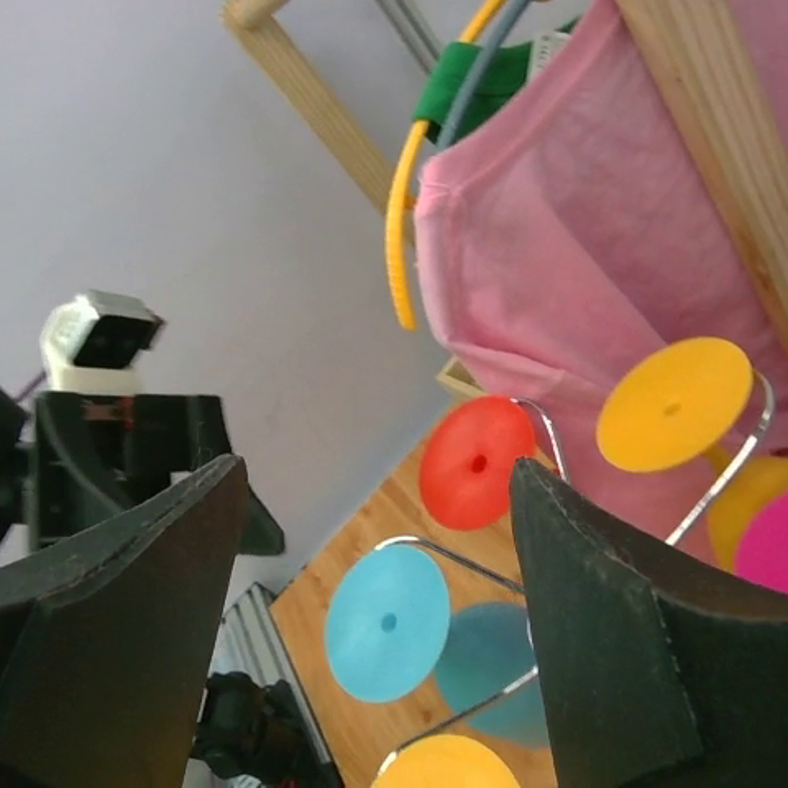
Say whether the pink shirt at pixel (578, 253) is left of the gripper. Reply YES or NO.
NO.
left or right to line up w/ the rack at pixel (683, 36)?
Right.
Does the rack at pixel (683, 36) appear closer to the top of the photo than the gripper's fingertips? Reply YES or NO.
YES.
